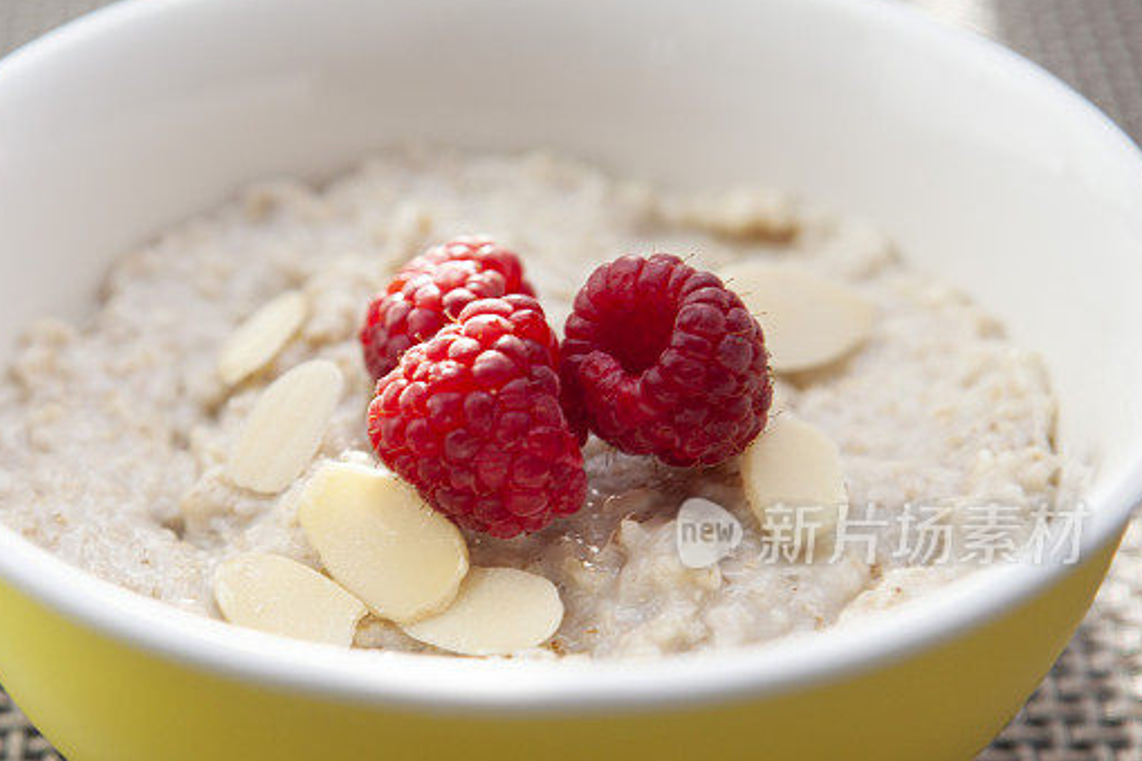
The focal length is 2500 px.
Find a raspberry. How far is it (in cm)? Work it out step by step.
Location: (483, 420)
Edges: (463, 308), (514, 535)
Apparent span = sqrt((514 - 463)^2 + (535 - 308)^2) = 233 px
True span: about 2.2 cm
Distance from the camera = focal length * true span / apparent span = 2500 * 2.2 / 233 = 23.6 cm
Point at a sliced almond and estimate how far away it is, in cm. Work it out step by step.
Location: (494, 613)
Edges: (407, 634), (562, 598)
Apparent span = sqrt((562 - 407)^2 + (634 - 598)^2) = 159 px
True span: about 1.5 cm
Distance from the camera = focal length * true span / apparent span = 2500 * 1.5 / 159 = 23.6 cm
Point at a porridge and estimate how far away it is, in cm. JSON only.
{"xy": [600, 571], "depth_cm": 24.6}
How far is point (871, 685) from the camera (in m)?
0.21
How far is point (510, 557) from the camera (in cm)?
25.0
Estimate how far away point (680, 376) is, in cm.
24.2
